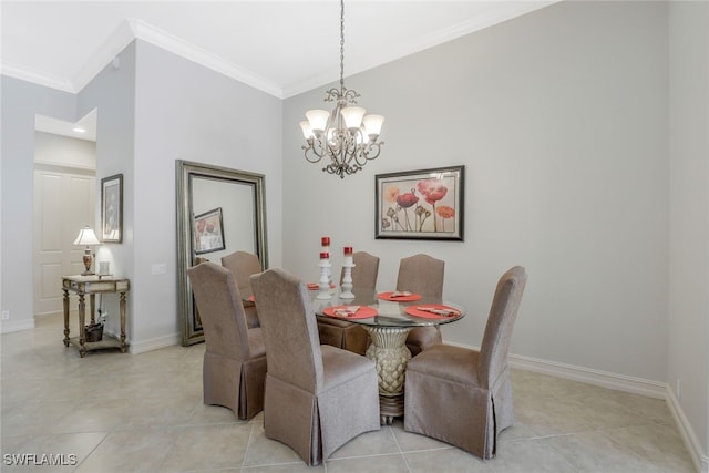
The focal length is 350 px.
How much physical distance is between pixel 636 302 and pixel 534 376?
3.34 ft

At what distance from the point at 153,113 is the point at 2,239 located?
2.67 metres

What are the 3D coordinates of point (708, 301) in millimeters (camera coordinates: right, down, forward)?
(1842, 340, 1817)

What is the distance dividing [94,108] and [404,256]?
430cm

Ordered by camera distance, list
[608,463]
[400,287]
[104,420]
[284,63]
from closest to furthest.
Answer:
1. [608,463]
2. [104,420]
3. [400,287]
4. [284,63]

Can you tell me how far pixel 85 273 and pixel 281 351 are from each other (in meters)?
3.38

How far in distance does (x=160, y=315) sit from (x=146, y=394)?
130cm

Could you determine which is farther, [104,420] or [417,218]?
[417,218]

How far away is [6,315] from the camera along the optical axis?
4.39 m

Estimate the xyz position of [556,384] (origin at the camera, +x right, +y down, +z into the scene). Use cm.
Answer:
(170, 125, 293)

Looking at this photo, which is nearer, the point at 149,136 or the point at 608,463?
the point at 608,463

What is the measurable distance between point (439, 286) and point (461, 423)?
127 cm

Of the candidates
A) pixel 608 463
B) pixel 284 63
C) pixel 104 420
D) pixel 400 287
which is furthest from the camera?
pixel 284 63

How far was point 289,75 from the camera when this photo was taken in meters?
4.75

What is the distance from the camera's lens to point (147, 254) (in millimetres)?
3746

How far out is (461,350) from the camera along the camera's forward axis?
231 cm

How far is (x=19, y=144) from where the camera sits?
14.6 ft

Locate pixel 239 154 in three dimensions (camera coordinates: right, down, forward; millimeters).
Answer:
(-1535, -1098, 4676)

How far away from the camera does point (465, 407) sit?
1.99 meters

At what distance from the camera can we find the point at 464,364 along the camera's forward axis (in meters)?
2.08

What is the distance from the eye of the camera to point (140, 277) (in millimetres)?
3684

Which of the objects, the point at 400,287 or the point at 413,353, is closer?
the point at 413,353

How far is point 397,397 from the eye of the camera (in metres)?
2.36
